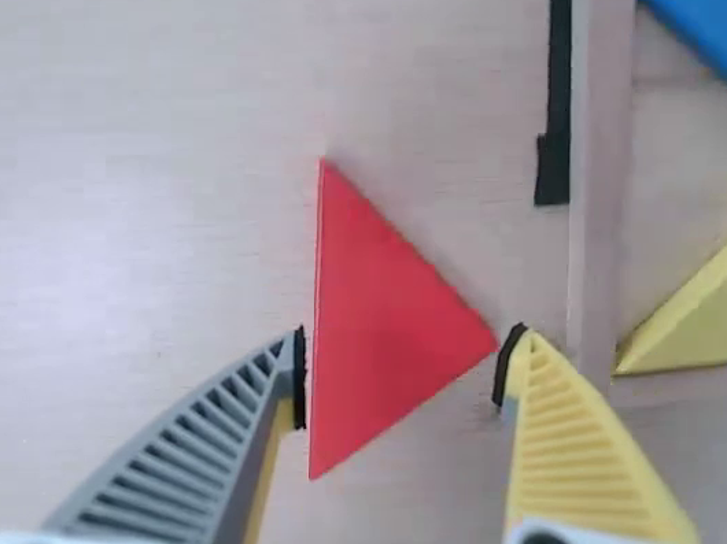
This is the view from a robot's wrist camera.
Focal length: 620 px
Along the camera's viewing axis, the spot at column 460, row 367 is 0.171 m out.
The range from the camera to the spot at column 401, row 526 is 0.196 m.
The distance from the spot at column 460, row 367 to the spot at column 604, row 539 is 0.095 m.
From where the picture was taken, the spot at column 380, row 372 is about 0.170 m away.
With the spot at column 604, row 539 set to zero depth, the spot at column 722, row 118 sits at 0.073 m.
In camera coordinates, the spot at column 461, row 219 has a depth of 0.156 m.
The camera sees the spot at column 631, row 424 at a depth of 0.184 m.
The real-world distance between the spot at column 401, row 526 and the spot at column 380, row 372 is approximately 0.058 m.
